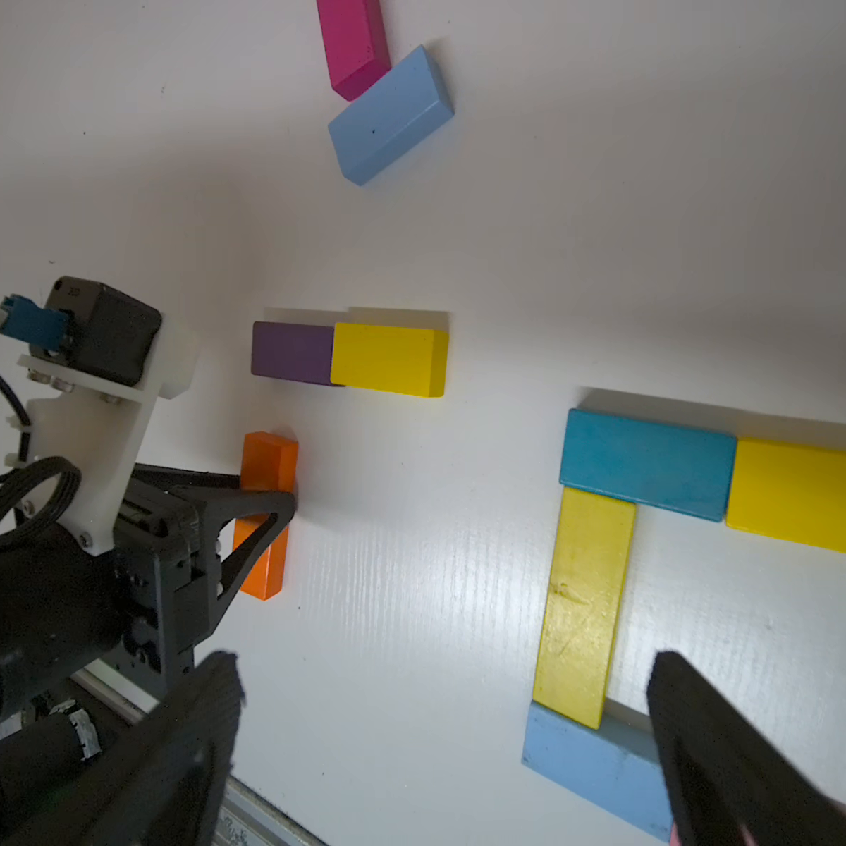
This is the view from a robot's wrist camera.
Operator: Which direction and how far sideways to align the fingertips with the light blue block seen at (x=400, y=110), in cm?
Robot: left by 1.9
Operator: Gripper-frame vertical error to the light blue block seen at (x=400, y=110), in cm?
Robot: up by 10.9
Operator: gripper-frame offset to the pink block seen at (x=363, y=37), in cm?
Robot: left by 3.8, up by 13.9, forward by 21.8
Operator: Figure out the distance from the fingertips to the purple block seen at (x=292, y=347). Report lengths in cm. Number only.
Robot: 20.0
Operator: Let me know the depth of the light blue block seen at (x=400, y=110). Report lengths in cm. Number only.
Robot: 22.0
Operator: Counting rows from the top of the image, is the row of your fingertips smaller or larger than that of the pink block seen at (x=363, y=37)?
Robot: larger
